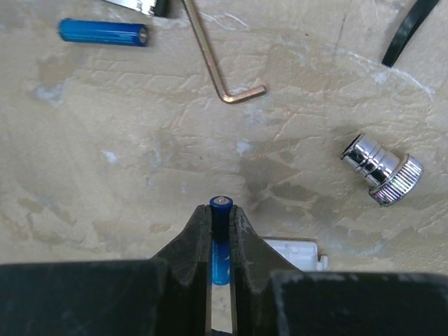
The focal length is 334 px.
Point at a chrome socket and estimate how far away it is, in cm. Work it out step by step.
Location: (382, 169)
Edge pixels: (354, 138), (408, 192)
Apparent size = √((408 - 354)² + (192 - 138)²) = 76 px
True size ≈ 2.9 cm
Distance = focal length · true size / apparent size = 334 · 2.9 / 76 = 12.7 cm
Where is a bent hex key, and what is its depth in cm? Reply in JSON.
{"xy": [208, 54], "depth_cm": 15.0}
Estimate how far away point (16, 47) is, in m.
0.18
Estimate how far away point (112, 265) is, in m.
0.03
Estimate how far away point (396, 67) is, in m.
0.14
